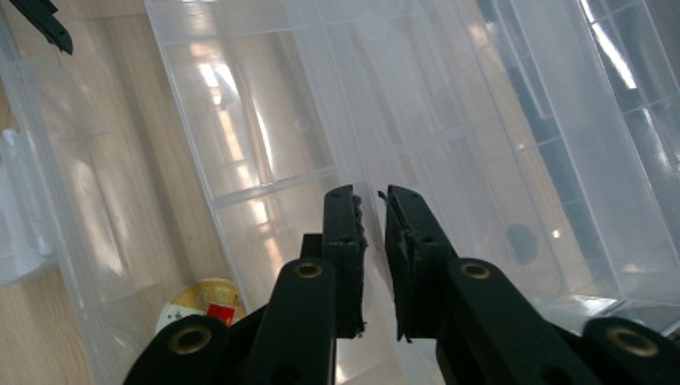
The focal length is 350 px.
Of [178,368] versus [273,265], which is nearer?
[178,368]

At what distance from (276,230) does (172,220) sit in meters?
0.08

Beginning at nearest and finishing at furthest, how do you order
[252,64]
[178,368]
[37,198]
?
[178,368], [37,198], [252,64]

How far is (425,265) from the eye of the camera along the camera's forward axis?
77 mm

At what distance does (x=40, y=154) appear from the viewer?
166 mm

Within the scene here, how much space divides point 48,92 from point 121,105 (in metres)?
0.05

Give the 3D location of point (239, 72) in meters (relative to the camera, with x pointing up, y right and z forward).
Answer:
(0.103, -0.086, 0.302)

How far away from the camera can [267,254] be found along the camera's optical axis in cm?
27.6

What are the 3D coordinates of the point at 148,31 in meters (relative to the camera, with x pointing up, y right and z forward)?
(0.133, -0.158, 0.287)

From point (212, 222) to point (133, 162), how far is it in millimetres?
74

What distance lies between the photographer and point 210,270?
269 mm

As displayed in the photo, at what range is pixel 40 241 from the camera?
15.8cm

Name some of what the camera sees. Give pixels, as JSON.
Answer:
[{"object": "thin clear tray wall", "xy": [353, 121]}]

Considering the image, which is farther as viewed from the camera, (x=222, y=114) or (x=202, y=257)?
(x=222, y=114)

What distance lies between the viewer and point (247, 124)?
29.5 centimetres

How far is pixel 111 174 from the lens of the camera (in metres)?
0.26

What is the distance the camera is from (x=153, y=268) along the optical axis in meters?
0.26

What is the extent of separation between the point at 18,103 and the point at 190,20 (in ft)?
0.54
